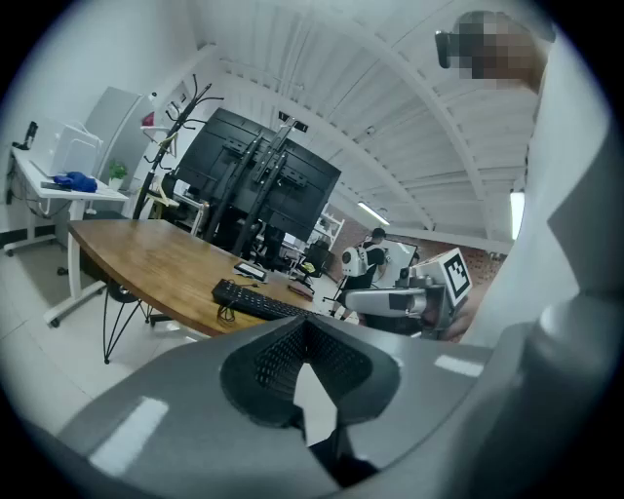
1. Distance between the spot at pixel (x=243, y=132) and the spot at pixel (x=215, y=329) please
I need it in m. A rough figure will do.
about 1.26 meters
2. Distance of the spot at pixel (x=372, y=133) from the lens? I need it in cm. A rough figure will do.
about 176 centimeters
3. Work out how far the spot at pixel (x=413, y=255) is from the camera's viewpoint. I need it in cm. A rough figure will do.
about 204 centimeters
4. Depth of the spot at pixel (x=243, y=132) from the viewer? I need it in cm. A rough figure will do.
about 89 centimeters
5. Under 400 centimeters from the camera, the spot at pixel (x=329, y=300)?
yes
